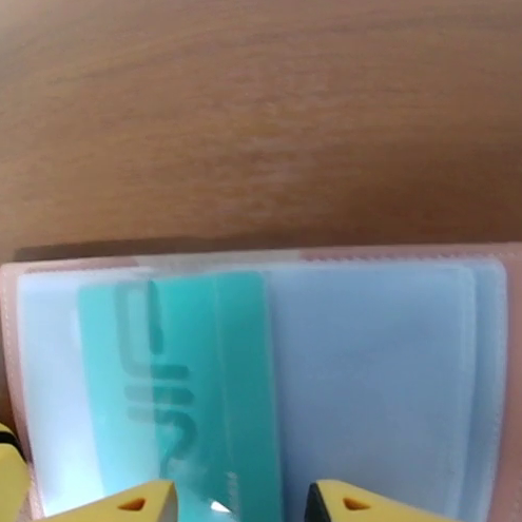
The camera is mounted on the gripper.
relative position of the teal card at column 181, row 380 wrt fingertips in gripper coords
No need to be exact.
left by 1 in, up by 0 in, forward by 1 in
